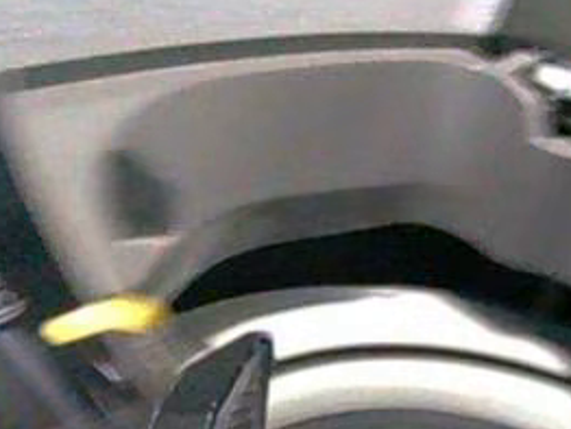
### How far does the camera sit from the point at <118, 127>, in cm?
The point at <118, 127> sits about 33.9 centimeters away.

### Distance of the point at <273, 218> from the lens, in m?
The camera is 0.398 meters from the point at <273, 218>.

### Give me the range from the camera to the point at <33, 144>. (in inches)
The point at <33, 144> sits about 12.1 inches away.

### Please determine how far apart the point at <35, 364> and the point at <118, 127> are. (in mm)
They're about 155 millimeters apart.

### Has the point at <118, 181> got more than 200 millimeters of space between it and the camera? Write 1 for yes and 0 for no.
1

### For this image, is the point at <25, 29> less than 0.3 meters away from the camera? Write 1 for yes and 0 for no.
0

